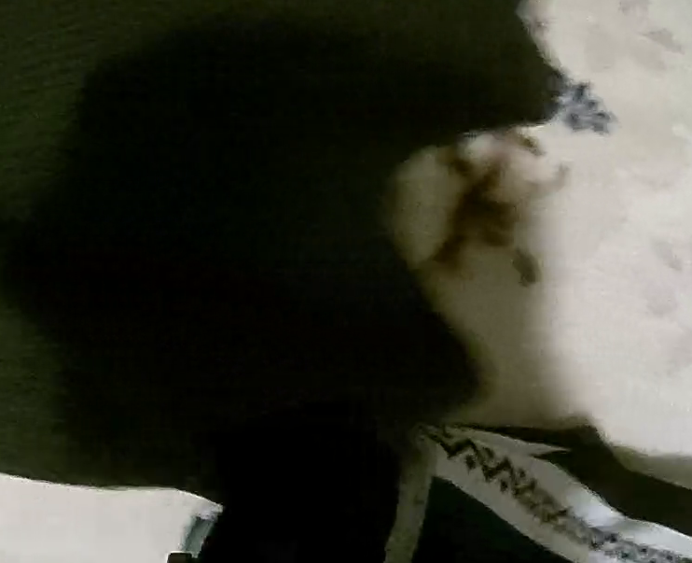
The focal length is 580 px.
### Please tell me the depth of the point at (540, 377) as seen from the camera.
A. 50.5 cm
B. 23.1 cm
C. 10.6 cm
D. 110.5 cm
B. 23.1 cm

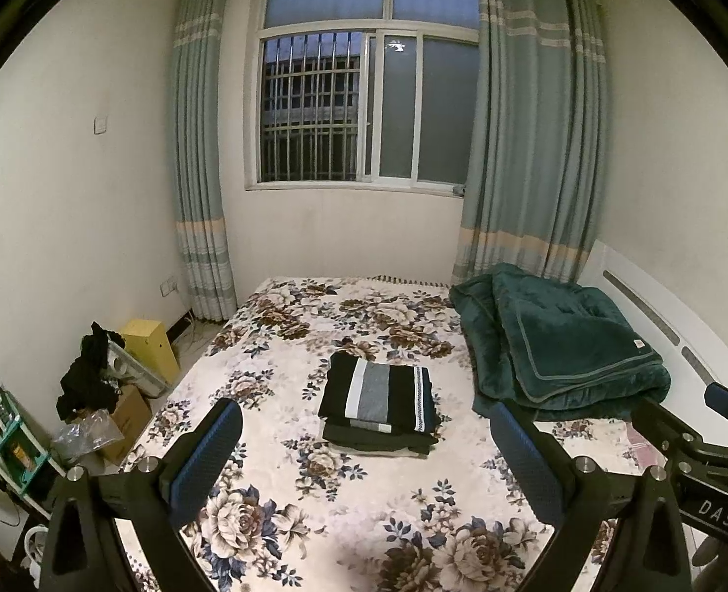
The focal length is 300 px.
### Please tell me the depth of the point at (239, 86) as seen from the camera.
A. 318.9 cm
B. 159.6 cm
B. 159.6 cm

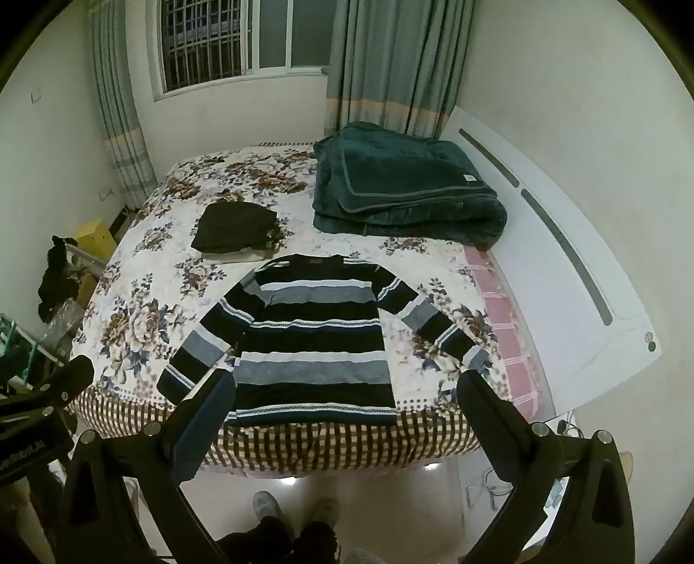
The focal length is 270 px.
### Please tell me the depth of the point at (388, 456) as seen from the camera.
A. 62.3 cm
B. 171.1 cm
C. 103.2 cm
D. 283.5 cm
A. 62.3 cm

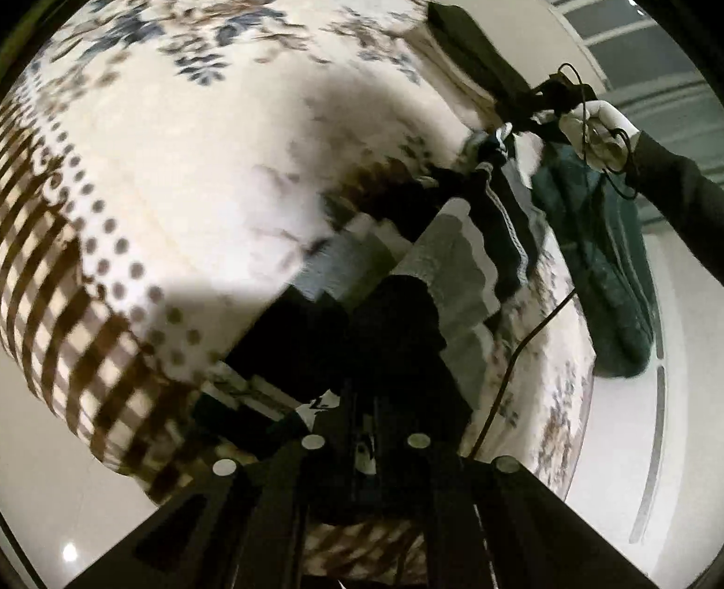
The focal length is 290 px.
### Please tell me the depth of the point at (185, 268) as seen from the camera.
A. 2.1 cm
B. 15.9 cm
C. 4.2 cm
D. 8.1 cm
B. 15.9 cm

